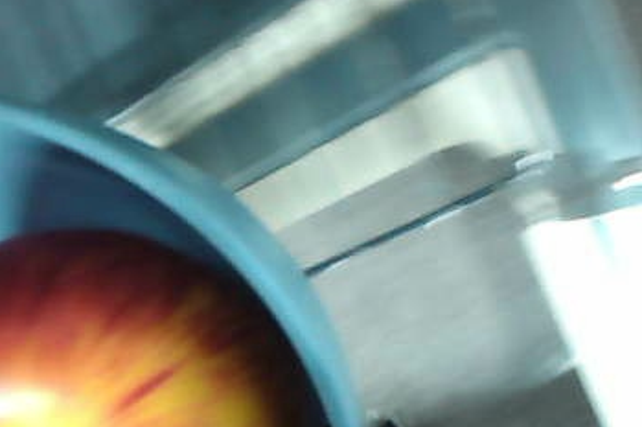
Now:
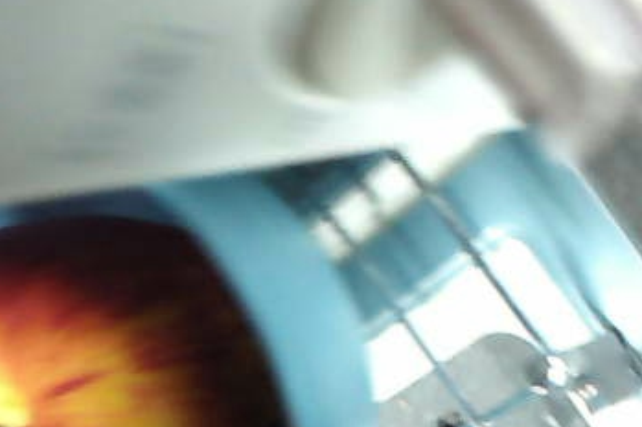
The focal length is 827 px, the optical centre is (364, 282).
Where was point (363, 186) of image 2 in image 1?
out of view
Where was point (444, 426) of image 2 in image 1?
on the gripper
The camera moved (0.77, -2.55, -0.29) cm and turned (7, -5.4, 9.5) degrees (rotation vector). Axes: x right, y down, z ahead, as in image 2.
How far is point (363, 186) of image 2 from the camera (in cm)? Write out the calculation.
Match in image 1: out of view, so can't triangulate
Depth ≈ 22.2 cm
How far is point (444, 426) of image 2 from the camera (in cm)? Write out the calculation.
Match in image 1: it moves with the camera, so can't triangulate
Depth ≈ 12.9 cm
